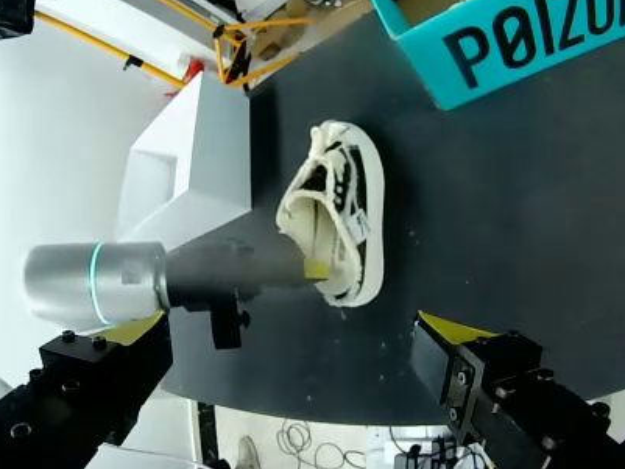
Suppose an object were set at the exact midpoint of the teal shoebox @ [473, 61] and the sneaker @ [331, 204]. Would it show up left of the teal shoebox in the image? Yes
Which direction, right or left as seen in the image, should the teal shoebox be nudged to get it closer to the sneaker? Left
